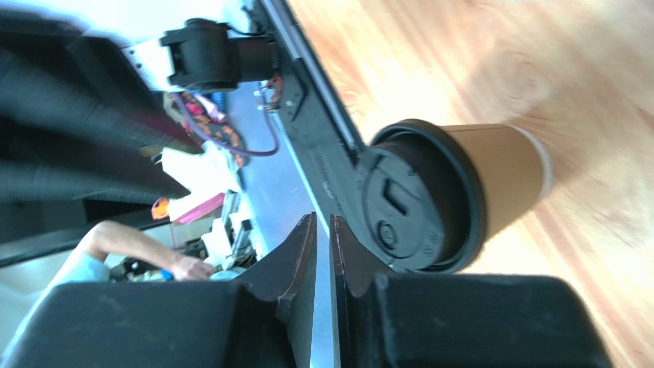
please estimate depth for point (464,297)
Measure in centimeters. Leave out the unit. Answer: 3.3
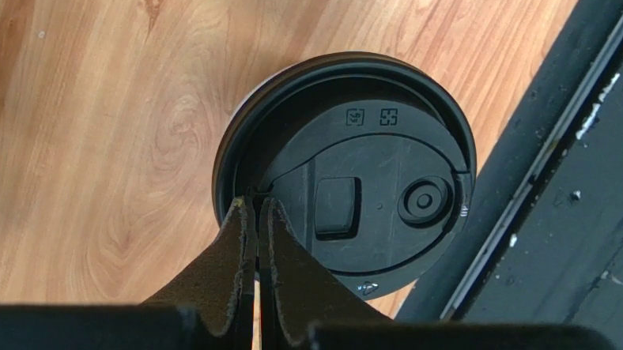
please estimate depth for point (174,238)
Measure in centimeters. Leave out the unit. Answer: 29.8
